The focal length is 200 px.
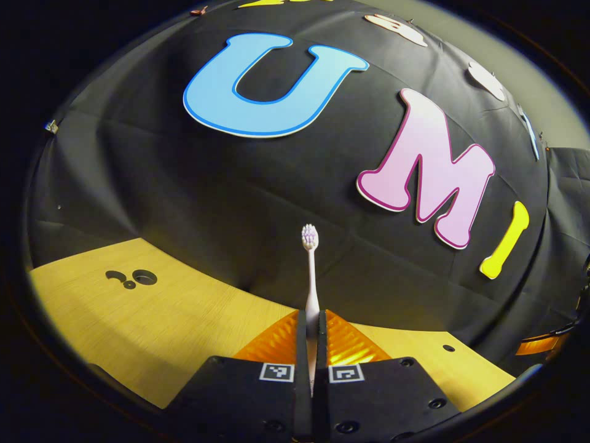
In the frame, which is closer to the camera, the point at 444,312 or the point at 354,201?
the point at 354,201

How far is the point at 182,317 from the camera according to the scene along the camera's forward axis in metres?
0.241

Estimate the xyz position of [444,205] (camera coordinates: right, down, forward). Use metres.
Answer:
(0.304, -0.039, 0.318)

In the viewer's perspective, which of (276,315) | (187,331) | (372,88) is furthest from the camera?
(276,315)

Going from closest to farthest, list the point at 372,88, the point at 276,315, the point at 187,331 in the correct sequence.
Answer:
the point at 187,331 < the point at 372,88 < the point at 276,315

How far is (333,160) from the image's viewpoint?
30.6 cm

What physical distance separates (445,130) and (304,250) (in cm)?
41.3

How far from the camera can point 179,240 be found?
35.5 centimetres

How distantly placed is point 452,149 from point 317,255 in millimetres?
383

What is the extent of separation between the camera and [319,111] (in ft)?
0.930

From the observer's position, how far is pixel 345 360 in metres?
0.068

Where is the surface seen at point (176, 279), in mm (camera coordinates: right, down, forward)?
(-242, 127, 331)

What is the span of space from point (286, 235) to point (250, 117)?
0.242 meters

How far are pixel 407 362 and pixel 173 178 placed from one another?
1.358 ft

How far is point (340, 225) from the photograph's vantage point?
33.2cm

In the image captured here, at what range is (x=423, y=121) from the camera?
282 millimetres

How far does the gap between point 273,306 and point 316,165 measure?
331mm

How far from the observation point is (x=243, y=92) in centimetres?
27.1

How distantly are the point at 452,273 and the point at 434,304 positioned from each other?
0.111 m

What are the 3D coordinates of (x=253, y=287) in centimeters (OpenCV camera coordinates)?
(-8.9, 15.4, 38.2)

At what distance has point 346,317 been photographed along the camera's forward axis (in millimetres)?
392

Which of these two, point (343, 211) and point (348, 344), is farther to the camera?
point (343, 211)
